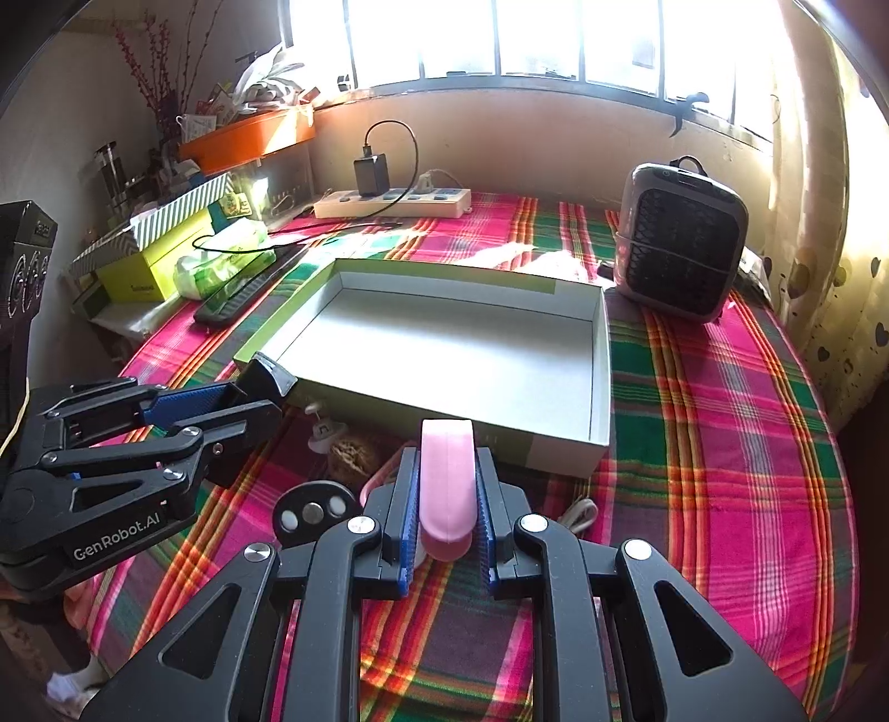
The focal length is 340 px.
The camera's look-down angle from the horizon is 44°.
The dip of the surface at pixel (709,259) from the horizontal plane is 81°.
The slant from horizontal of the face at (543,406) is 2°.
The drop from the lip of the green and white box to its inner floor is 3.5 cm.
